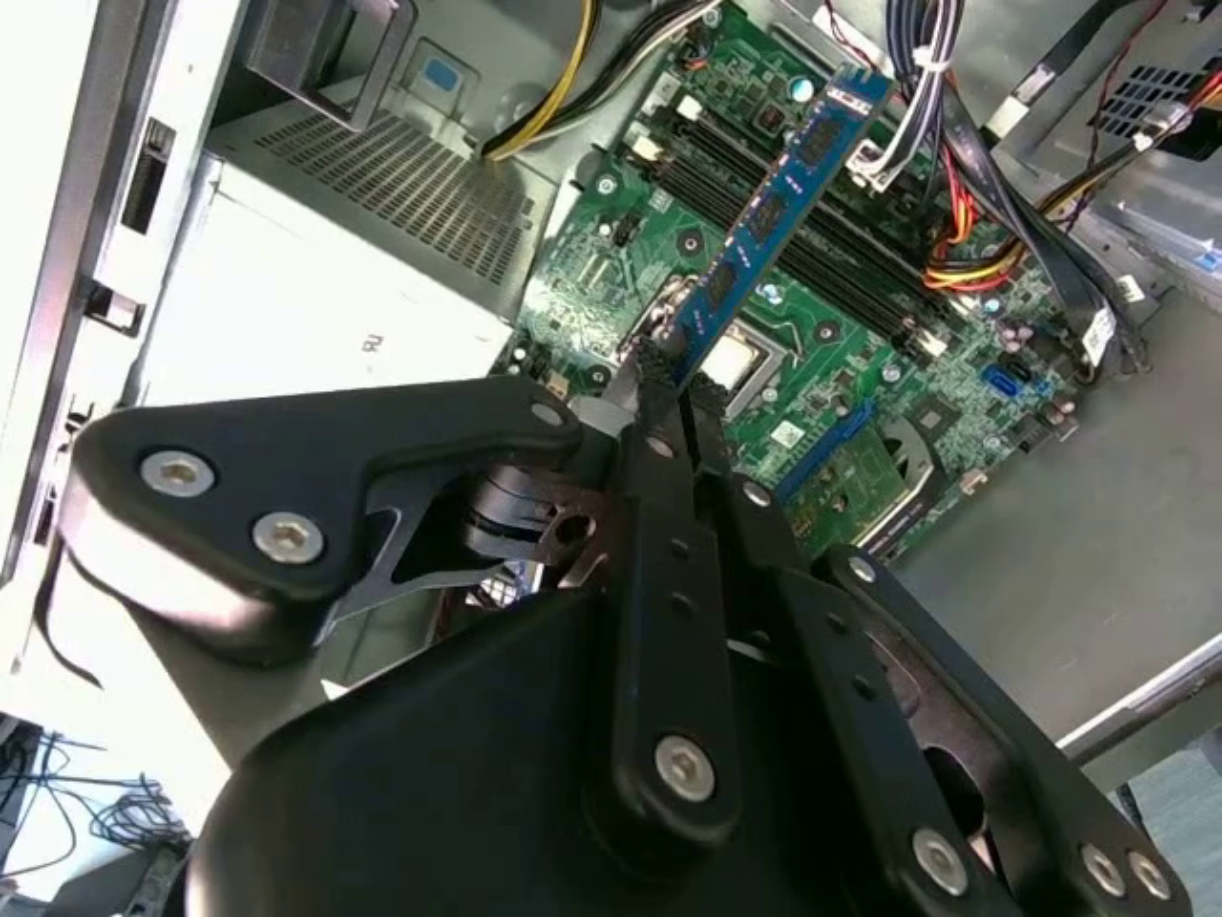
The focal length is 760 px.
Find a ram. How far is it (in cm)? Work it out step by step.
Position in the image: (787, 191)
Endpoints: (670, 376), (868, 69)
Size in the image = √((868 - 670)² + (376 - 69)²) = 365 px
Physical size ≈ 6.9 cm
Depth = focal length · physical size / size in the image = 760 · 6.9 / 365 = 14.4 cm
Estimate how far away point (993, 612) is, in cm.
34.2
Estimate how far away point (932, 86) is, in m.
0.229
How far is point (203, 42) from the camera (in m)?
0.151
